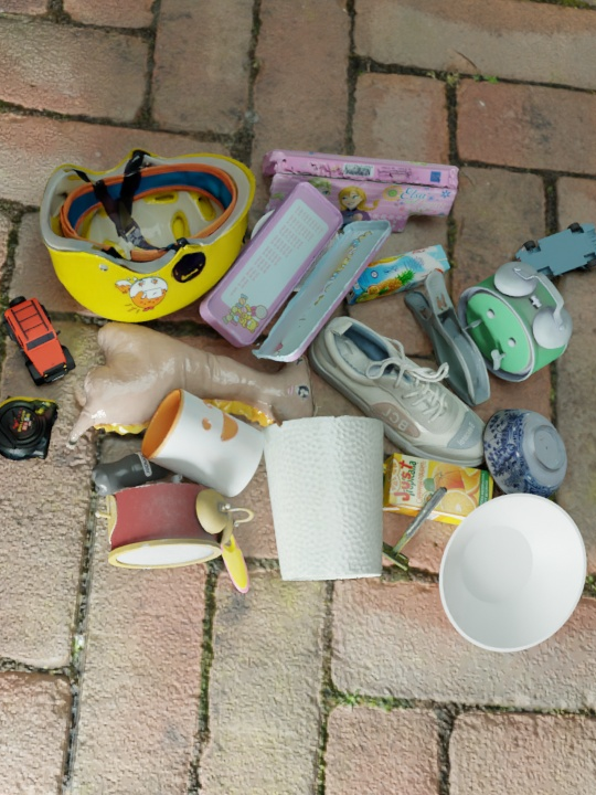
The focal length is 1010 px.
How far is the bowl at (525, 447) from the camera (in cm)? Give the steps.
Opposite edges: (524, 409), (524, 492)
Actual size ≈ 9.4 cm
Size in pixels = 492 − 409 = 83 px
Distance = focal length × actual size ÷ size in pixels = 1010 × 9.4 ÷ 83 = 114.4 cm
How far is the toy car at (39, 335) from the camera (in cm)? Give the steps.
Opposite edges: (16, 297), (58, 379)
Actual size ≈ 10.3 cm
Size in pixels = √((58 − 16)² + (379 − 297)²) = 92 px
Distance = focal length × actual size ÷ size in pixels = 1010 × 10.3 ÷ 92 = 113.1 cm
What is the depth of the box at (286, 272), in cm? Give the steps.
Opposite edges: (336, 207), (232, 345)
Actual size ≈ 19.4 cm
Size in pixels = √((336 − 232)² + (345 − 207)²) = 173 px
Distance = focal length × actual size ÷ size in pixels = 1010 × 19.4 ÷ 173 = 113.3 cm
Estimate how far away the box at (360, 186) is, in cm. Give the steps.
Opposite edges: (262, 172), (457, 191)
Actual size ≈ 23.8 cm
Size in pixels = √((457 − 262)² + (191 − 172)²) = 196 px
Distance = focal length × actual size ÷ size in pixels = 1010 × 23.8 ÷ 196 = 122.6 cm
